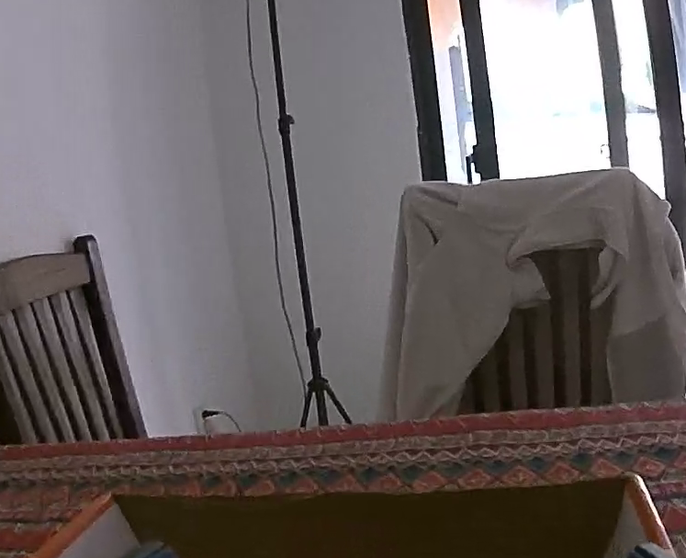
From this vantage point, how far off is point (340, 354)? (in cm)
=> From where the picture was taken, point (340, 354) is about 198.1 cm away.
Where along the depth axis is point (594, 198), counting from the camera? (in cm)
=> In this image, the depth of point (594, 198) is roughly 112.3 cm.
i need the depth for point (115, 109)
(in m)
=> Relative to the camera, point (115, 109) sits at a depth of 1.432 m.
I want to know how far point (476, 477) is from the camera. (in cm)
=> Point (476, 477) is at a depth of 53.0 cm.
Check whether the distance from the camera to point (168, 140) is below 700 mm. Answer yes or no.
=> No
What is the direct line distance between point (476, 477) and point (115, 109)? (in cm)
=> The distance of point (476, 477) from point (115, 109) is about 121.9 cm.
